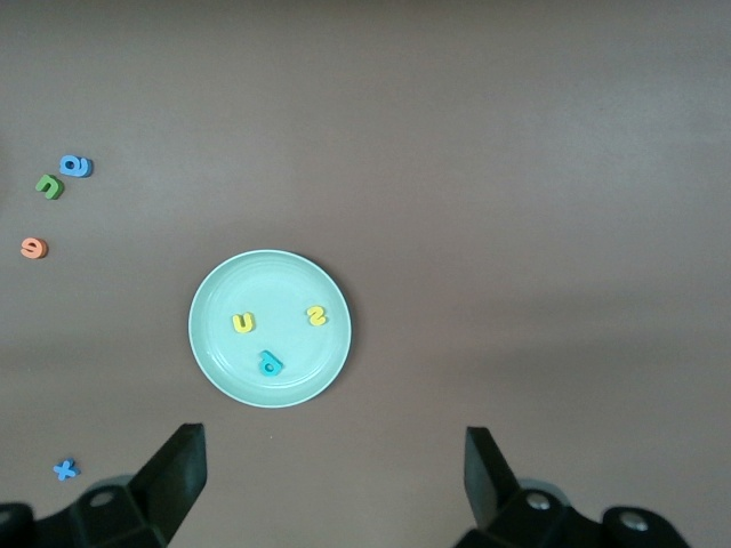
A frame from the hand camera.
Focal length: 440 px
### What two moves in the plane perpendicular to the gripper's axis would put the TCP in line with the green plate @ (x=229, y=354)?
To line the gripper up with the green plate @ (x=229, y=354) in its own frame, it should move 16.3 cm to the left and 8.7 cm down.

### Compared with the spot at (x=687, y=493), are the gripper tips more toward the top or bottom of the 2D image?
The gripper tips are closer to the top edge than the spot at (x=687, y=493).

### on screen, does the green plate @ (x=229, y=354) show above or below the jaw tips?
The green plate @ (x=229, y=354) appears above the jaw tips in the photo.

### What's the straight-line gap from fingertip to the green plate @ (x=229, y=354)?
The distance separating the green plate @ (x=229, y=354) from the fingertips is 43.5 cm.

